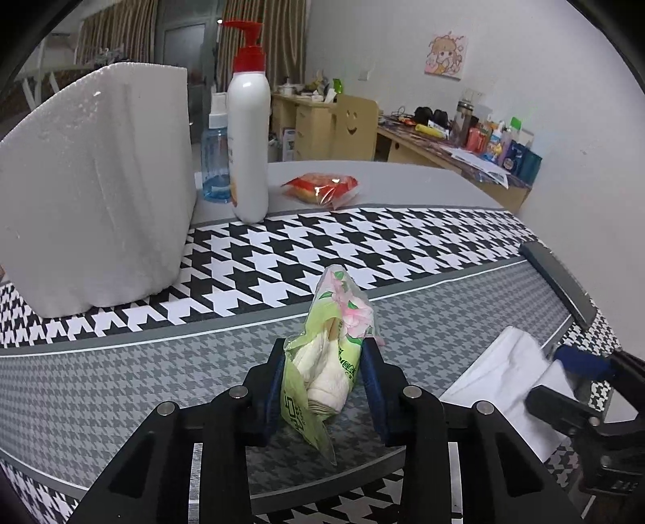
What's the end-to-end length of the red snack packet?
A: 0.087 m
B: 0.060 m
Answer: A: 0.087 m
